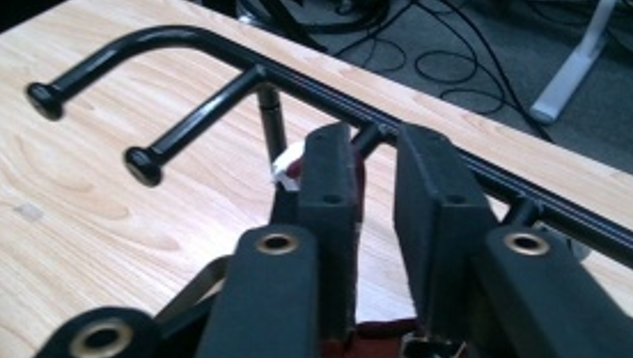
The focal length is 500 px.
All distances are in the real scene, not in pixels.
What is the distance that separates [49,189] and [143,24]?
0.225 meters

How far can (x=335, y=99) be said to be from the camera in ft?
0.472

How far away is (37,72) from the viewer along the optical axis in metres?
0.471

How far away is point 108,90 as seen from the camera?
450 mm

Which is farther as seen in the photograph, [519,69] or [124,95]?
[519,69]

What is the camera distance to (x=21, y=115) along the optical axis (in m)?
0.430

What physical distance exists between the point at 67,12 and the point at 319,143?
0.546 meters

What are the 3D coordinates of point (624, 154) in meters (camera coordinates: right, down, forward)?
(0.783, -0.061, 1.232)

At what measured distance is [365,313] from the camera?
0.995 ft

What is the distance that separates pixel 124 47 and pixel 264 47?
0.333 metres

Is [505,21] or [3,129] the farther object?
[505,21]

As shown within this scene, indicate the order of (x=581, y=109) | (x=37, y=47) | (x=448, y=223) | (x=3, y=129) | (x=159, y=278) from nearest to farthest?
(x=448, y=223) < (x=159, y=278) < (x=3, y=129) < (x=37, y=47) < (x=581, y=109)

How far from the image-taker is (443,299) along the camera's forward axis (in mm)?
79

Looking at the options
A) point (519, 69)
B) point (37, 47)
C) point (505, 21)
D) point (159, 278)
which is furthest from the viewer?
point (505, 21)

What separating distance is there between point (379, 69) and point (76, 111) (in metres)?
1.158

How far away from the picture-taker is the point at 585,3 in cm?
162.8

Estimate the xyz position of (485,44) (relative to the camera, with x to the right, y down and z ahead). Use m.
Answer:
(0.540, -0.430, 1.554)

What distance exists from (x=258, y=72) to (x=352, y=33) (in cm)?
153.0

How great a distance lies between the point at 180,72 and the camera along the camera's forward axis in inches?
18.30

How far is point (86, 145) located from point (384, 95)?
0.826 feet

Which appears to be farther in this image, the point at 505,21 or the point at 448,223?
the point at 505,21

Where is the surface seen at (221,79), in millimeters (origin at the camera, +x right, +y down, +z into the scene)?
(-87, -92, 457)

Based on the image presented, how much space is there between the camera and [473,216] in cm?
7.4
